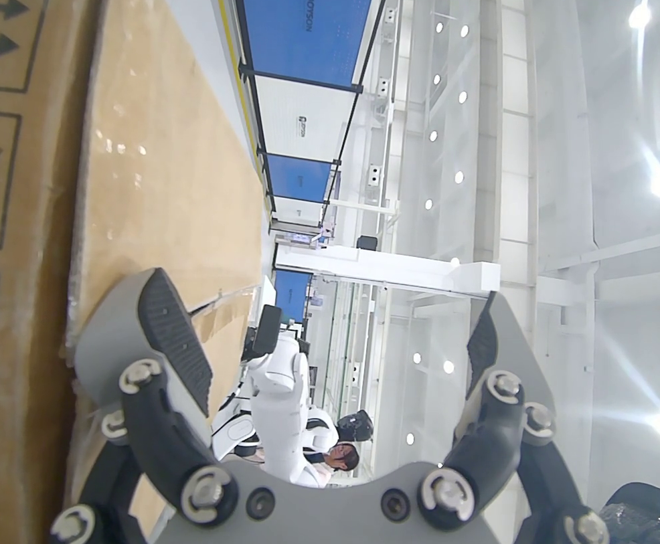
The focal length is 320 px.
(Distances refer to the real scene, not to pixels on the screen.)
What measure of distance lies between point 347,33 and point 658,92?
140.68 inches

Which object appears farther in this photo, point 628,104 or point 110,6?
point 628,104

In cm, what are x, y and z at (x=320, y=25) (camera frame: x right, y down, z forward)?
(-7.1, -186.6, 239.0)

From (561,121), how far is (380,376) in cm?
536.9

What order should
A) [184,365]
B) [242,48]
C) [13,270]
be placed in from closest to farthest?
1. [13,270]
2. [184,365]
3. [242,48]

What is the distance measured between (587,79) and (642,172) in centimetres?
162.2

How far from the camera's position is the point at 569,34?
14.213 ft

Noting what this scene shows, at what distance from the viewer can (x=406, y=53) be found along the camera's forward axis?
21.824 ft

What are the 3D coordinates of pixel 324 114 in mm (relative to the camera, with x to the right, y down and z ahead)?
(-57, -1616, 3297)

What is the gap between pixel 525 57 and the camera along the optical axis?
499.4 cm

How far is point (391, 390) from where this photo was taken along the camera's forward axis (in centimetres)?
659.3

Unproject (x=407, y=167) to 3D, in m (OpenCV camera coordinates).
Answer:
(1.661, -2.220, 6.851)

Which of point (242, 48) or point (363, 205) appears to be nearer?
point (242, 48)

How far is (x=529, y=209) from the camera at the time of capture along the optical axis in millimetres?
4975

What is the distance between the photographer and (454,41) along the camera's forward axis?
6.08 meters

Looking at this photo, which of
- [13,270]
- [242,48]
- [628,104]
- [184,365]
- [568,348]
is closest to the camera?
[13,270]

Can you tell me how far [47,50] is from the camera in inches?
2.89

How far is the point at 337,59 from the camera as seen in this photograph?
2.66 metres

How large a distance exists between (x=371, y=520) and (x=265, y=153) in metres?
4.32

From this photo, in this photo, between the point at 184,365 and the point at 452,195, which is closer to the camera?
the point at 184,365

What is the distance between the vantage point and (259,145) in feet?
12.94

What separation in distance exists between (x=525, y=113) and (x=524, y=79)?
0.56 metres

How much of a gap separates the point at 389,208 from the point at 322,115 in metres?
3.86
